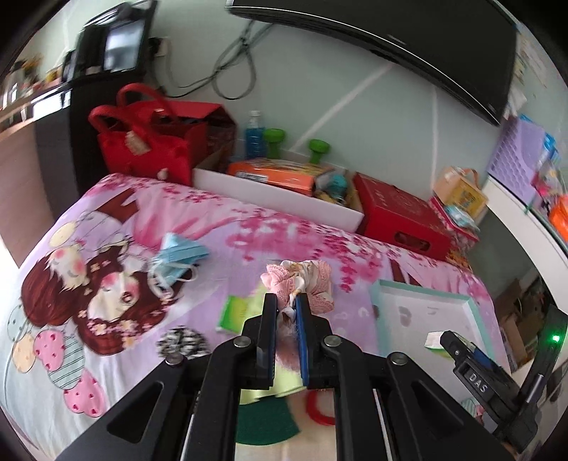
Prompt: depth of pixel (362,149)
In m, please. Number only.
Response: 0.678

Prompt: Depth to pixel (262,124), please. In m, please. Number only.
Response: 0.665

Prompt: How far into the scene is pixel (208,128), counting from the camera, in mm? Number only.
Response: 600

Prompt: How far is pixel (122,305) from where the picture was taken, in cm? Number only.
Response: 22.1

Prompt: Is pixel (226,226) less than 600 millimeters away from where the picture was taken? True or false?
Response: true

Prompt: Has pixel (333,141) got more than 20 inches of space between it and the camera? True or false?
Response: true

